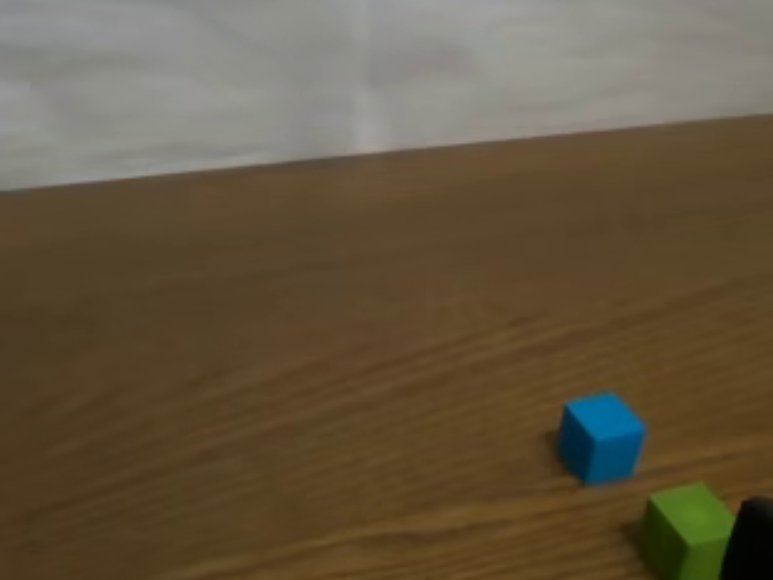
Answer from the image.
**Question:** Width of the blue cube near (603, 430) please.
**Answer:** 0.035 metres, roughly.

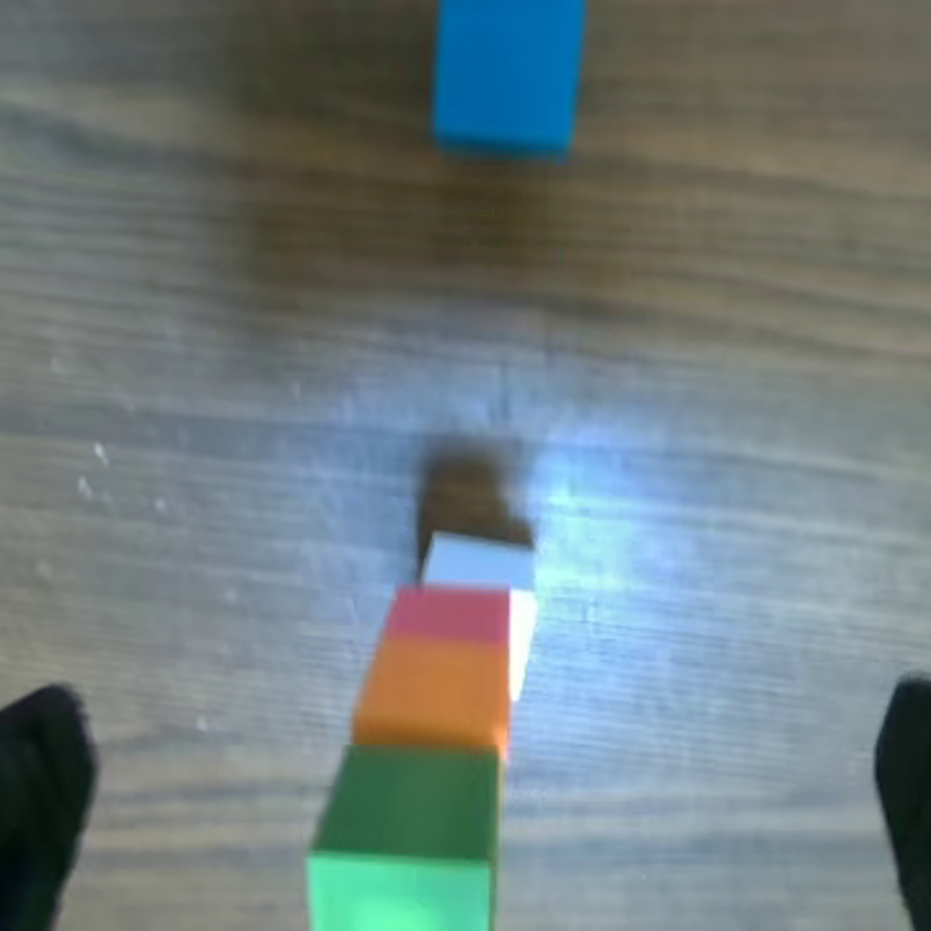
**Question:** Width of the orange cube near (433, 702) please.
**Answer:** 0.026 metres, roughly.

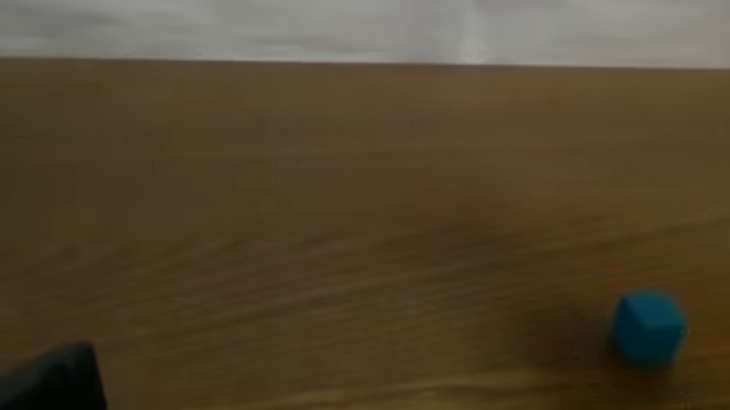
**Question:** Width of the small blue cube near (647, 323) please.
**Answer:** 0.037 metres, roughly.

